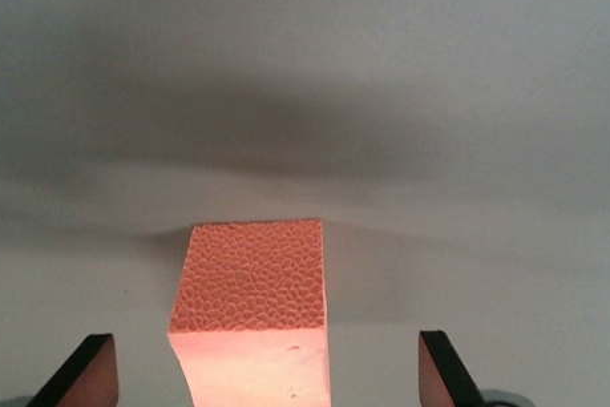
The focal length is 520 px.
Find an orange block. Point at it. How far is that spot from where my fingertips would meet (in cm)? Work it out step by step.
Where the fingertips would meet: pixel (268, 341), depth ≈ 16.4 cm
Orange block: pixel (247, 325), depth ≈ 20.3 cm
Ahead = object depth - fingertip depth = 20.3 - 16.4 = 3.9 cm
Right of the fingertips ≈ -1.1 cm
Down from the fingertips ≈ 0.8 cm
Total distance = sqrt(ahead^2 + right^2 + down^2) = sqrt(3.9^2 + (-1.1)^2 + 0.8^2) = 4.1 cm
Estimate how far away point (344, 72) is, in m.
0.20
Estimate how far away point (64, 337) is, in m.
0.31
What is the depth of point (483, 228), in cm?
24.7
